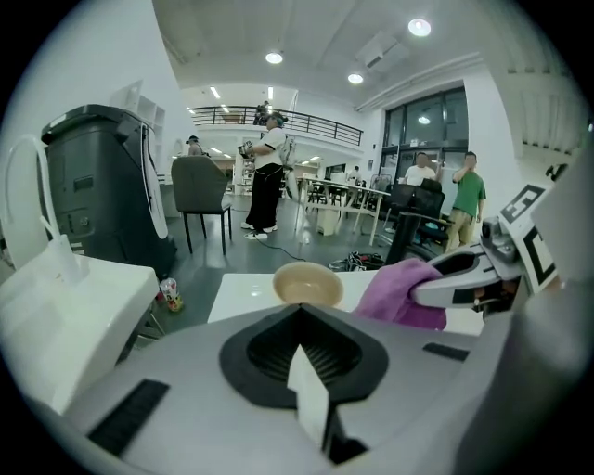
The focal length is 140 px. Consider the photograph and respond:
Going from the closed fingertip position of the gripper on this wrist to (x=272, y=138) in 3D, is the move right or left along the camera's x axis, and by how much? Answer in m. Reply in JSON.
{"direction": "left", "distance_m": 0.282}

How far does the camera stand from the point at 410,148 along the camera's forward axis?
3204mm

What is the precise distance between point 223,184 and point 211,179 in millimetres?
88

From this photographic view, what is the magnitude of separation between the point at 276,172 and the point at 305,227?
3.057ft

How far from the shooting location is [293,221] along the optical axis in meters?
2.311

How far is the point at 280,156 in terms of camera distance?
1.463 metres

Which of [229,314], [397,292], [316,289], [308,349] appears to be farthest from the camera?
[316,289]

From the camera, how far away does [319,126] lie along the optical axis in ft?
14.160

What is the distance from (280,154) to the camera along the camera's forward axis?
145.1 cm

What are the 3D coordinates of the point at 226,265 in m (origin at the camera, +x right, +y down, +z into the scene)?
(-0.565, 0.245, 1.031)

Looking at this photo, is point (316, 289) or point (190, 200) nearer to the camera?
point (316, 289)

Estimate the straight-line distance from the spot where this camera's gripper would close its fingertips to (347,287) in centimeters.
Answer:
19.7

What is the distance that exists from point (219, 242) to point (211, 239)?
0.386ft

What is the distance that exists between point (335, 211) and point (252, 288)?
69.45 inches

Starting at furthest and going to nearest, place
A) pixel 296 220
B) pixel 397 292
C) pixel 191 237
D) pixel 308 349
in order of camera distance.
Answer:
pixel 296 220 > pixel 191 237 > pixel 397 292 > pixel 308 349

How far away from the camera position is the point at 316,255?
1412 mm

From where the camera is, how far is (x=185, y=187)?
793 millimetres

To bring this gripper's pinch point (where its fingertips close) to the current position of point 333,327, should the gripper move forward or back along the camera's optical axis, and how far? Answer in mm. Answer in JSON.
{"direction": "back", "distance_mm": 43}

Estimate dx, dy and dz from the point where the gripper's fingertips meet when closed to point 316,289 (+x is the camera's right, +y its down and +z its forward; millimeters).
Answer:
(26, 45, 131)

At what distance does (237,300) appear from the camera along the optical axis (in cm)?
21.0

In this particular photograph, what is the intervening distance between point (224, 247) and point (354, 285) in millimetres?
1144

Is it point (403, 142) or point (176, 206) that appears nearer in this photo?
point (176, 206)

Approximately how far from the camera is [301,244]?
5.209 feet

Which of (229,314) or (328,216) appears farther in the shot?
(328,216)

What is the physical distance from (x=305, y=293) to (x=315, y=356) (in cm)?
15.8

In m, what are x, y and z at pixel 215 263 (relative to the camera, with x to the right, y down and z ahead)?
(-0.665, 0.227, 1.029)

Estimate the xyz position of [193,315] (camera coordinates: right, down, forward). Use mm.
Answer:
(-554, 430, 580)
